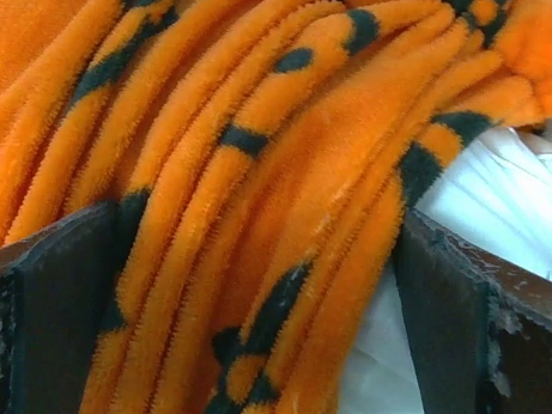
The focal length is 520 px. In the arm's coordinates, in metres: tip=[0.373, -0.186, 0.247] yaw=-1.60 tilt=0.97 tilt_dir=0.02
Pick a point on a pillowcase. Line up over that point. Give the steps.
Pillowcase: pixel (248, 158)
Spot straight below the gripper: (253, 209)
Gap right in the image ≈ 0.002 m
Gap up in the image ≈ 0.013 m
Image right, in the arm's axes = (cos(yaw), sin(yaw)) = (cos(-1.60), sin(-1.60)) = (-0.029, -1.000)
Image up, in the arm's axes = (-sin(yaw), cos(yaw)) = (1.000, -0.029)
Move = gap right * image right + gap up * image up = 0.002 * (-0.029, -1.000) + 0.013 * (1.000, -0.029) = (0.013, -0.002) m
New position = tip + move = (0.373, -0.186) + (0.013, -0.002) = (0.386, -0.188) m
Length of the move = sqrt(0.013^2 + (-0.002)^2) = 0.013 m
Lined up to begin with (within 0.02 m)? 0.013 < 0.02, so yes
